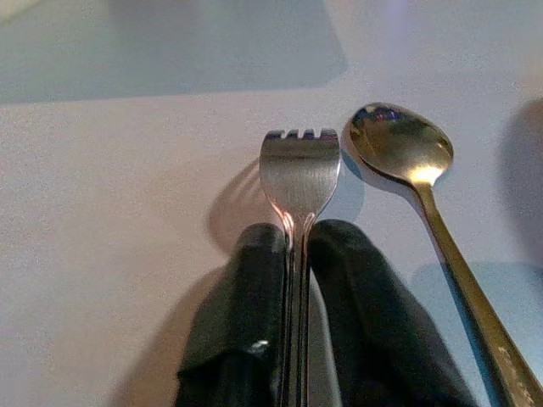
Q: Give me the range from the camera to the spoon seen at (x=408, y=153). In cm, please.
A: 14.4 centimeters
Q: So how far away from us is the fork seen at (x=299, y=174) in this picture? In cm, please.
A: 12.0 centimeters
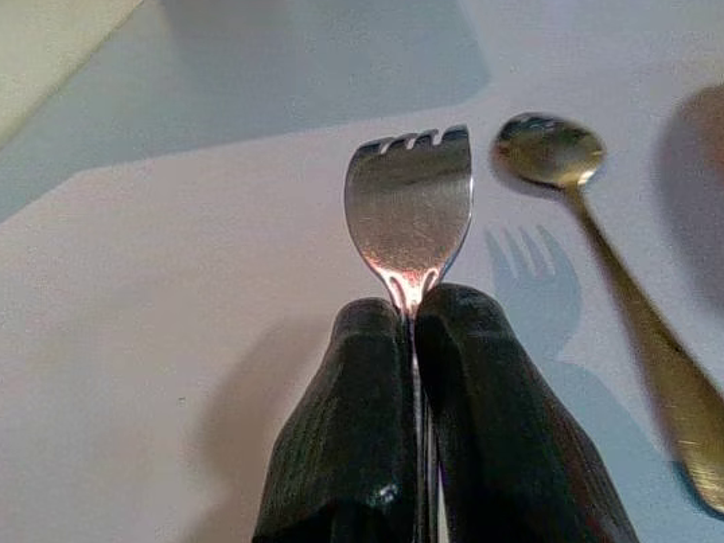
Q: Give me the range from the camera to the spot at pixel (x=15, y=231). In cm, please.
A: 26.7 centimeters
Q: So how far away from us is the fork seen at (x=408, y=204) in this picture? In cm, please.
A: 12.0 centimeters
